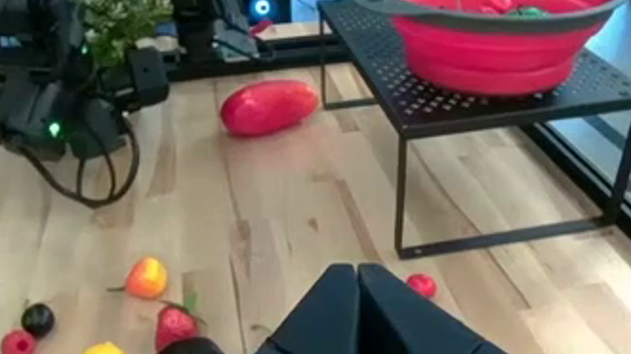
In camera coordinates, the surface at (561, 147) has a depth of 0.668 m.
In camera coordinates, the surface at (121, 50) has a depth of 0.708 m.
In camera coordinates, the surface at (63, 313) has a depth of 0.501 m.
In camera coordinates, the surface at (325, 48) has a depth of 0.899 m.
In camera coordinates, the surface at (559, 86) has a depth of 0.508 m.
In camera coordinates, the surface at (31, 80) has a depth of 0.541 m.
